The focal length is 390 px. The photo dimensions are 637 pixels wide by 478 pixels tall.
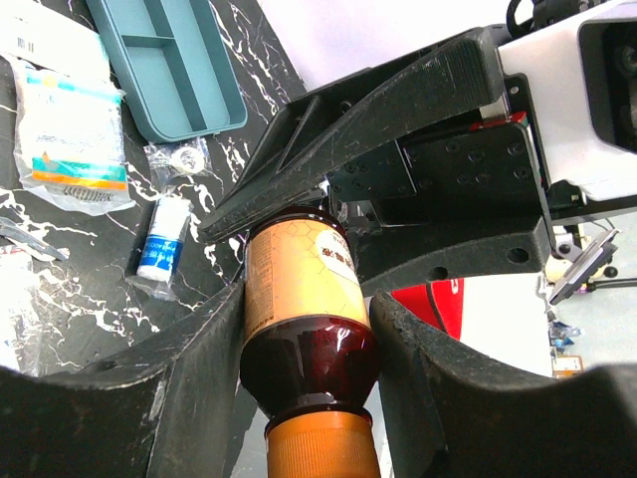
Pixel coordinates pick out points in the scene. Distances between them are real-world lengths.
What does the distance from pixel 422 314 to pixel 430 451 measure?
1.951ft

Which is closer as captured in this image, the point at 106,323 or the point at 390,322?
the point at 390,322

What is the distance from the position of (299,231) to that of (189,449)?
3.23 inches

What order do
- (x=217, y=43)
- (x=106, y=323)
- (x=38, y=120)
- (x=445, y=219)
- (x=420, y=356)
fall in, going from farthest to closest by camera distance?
(x=217, y=43)
(x=106, y=323)
(x=38, y=120)
(x=445, y=219)
(x=420, y=356)

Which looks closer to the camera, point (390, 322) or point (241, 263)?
point (390, 322)

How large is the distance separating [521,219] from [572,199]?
4.8 cm

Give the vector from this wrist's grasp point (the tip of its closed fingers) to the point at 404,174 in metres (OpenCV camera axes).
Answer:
(0.042, -0.048, 0.021)

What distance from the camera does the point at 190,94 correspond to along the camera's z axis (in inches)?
17.52

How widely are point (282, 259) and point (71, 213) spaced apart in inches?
11.35

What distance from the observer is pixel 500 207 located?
0.516 feet

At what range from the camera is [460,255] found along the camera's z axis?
0.159 metres

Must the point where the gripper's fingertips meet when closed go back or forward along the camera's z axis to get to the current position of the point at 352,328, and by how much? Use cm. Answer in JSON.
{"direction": "back", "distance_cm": 3.6}

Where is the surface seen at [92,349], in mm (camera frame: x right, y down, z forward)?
(-191, 93, 337)

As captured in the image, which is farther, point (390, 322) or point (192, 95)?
point (192, 95)

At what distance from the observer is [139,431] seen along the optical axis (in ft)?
0.188

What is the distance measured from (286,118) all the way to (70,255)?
25.5 cm

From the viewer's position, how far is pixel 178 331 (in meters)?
0.094

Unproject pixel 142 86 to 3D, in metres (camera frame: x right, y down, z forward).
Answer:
(-0.179, -0.165, 0.410)

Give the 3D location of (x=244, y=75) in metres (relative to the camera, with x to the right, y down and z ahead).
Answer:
(-0.096, -0.239, 0.558)

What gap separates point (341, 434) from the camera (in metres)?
0.095

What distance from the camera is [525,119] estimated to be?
0.138 m

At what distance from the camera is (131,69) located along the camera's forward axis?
0.374 meters

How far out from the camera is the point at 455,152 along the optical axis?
152 millimetres

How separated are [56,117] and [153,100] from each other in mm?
123

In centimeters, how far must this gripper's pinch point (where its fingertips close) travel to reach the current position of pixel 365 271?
3.3

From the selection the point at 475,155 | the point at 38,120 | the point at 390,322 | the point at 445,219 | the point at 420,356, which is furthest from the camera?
the point at 38,120

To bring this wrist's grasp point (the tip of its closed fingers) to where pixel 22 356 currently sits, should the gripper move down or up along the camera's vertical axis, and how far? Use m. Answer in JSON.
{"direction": "down", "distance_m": 0.064}
